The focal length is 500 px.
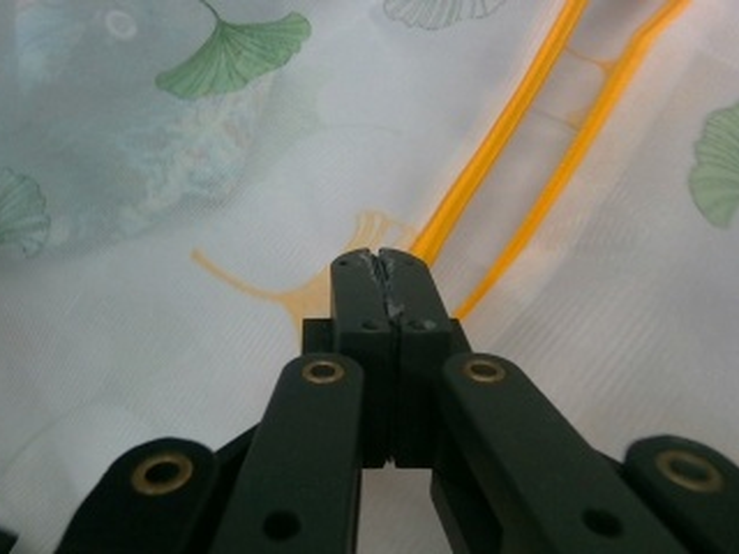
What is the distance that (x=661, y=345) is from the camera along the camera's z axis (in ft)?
0.365

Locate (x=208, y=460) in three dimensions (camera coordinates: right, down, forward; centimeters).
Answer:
(-1.9, 2.1, 5.7)

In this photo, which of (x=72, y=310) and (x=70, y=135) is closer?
(x=72, y=310)

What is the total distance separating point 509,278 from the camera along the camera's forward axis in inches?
4.95

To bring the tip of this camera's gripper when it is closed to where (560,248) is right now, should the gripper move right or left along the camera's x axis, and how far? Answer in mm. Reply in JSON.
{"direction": "right", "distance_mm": 44}

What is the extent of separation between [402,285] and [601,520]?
47 millimetres

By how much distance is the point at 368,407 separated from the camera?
7.8 centimetres

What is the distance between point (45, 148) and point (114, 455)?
112mm

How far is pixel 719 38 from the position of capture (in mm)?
146

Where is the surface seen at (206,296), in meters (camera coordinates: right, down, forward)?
(-0.046, 0.006, 0.140)

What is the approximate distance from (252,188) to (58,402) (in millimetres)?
82

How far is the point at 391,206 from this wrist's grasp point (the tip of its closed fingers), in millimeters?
38

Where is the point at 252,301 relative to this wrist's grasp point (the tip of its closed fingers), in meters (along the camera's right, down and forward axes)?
(-0.035, 0.000, 0.024)

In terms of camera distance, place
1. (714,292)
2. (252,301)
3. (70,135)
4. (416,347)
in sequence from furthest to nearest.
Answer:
(70,135), (252,301), (714,292), (416,347)

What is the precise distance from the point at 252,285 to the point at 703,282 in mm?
110

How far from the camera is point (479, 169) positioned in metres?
0.141

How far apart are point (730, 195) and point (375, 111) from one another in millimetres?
95

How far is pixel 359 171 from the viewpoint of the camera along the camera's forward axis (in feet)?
0.482

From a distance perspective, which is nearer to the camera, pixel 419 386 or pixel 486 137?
pixel 419 386

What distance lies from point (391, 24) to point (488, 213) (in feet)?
0.263

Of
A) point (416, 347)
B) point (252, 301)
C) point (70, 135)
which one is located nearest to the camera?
point (416, 347)

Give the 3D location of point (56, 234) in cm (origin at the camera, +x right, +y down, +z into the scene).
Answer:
(-10.0, -1.4, 15.6)

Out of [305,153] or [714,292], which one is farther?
[305,153]

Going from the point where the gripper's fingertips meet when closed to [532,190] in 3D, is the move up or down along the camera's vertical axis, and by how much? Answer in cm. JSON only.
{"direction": "up", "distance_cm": 2.9}

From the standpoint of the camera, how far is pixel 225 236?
145 millimetres

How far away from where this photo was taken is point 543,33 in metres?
0.156

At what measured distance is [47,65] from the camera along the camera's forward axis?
18.4 centimetres
